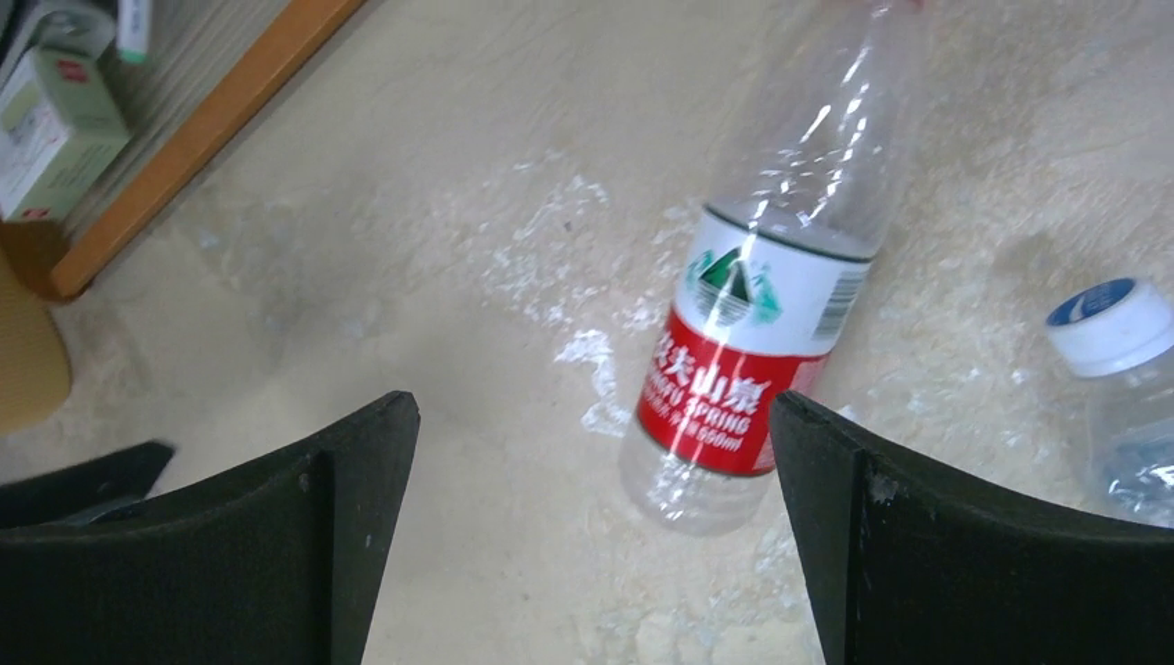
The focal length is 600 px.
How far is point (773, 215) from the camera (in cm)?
19.5
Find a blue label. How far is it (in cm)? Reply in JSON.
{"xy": [1106, 294], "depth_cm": 18.0}
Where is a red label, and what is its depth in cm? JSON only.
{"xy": [715, 384], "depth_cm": 21.2}
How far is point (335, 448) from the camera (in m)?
0.105
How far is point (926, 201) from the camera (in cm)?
22.5
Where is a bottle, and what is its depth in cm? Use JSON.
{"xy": [683, 471], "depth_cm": 22.8}
